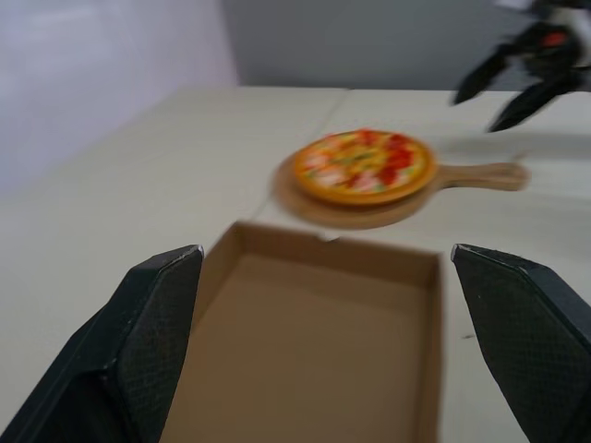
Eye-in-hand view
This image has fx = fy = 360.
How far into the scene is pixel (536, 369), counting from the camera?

Pixel (536, 369) sits about 6.8 centimetres away.

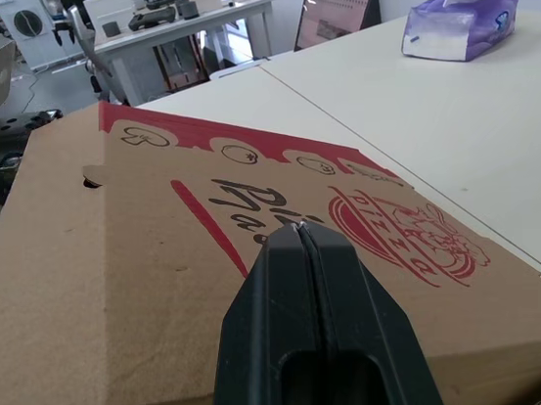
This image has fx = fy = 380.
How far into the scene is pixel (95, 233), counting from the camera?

Pixel (95, 233) sits about 10.7 centimetres away.

